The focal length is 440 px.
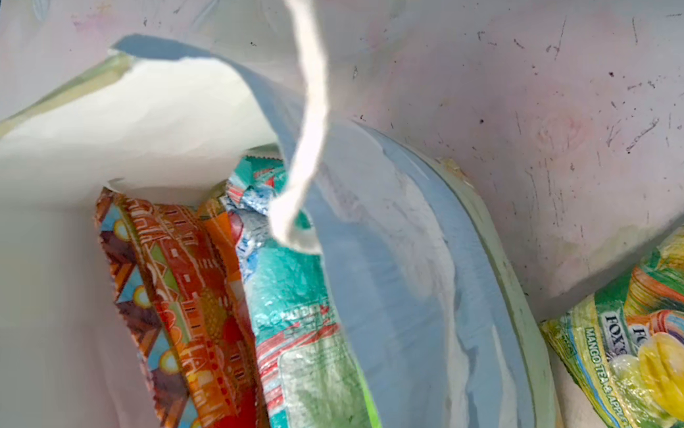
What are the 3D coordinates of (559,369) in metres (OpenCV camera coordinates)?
(0.155, 0.103, 0.296)

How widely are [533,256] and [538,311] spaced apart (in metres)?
0.037

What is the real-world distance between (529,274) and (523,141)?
0.091 metres

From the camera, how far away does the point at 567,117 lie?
29.9 centimetres

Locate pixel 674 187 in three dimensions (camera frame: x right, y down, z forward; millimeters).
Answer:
(222, -16, 267)

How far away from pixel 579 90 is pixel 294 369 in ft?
0.902

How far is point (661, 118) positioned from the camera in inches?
10.68

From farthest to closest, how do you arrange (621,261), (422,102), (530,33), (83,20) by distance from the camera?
(83,20), (422,102), (530,33), (621,261)

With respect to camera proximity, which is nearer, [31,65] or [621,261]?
[621,261]

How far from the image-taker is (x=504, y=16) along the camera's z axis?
32.4cm

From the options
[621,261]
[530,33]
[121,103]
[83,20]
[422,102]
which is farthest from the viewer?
[83,20]

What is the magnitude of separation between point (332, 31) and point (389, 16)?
5.5cm

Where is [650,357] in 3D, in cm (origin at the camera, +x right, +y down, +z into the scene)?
(18.5, 8.0, 24.3)

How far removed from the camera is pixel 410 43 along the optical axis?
36.0 cm

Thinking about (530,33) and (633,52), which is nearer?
(633,52)

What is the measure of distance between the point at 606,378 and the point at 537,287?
0.070 meters

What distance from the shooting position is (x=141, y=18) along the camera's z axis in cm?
50.5

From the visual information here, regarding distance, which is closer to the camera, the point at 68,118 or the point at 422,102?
the point at 68,118

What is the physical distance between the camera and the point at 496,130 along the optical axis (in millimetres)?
323

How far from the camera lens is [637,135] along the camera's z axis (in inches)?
10.94

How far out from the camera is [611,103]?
286 mm

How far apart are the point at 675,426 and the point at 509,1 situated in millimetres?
289

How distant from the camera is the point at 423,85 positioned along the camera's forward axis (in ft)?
1.156
